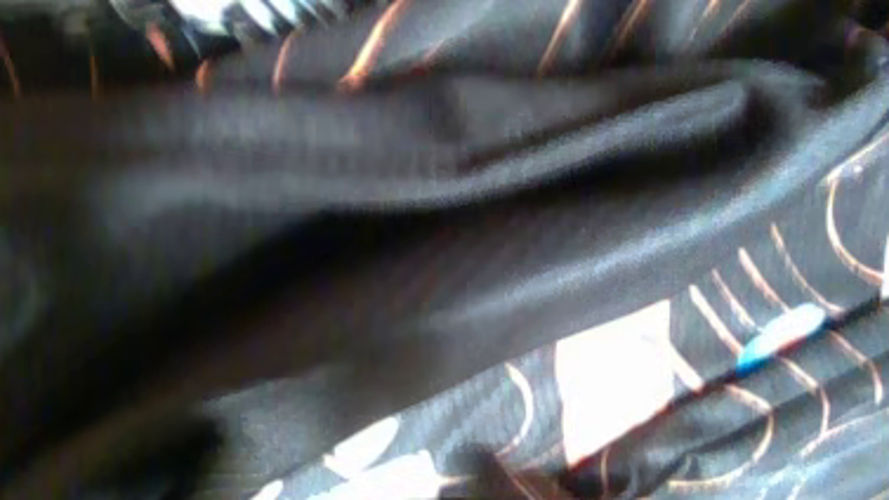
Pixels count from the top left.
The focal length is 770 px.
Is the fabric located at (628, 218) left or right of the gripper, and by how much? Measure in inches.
1.3 inches to the right
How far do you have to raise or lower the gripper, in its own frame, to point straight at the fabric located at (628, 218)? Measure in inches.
1.2 inches up
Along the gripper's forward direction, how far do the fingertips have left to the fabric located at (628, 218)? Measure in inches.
0.5 inches
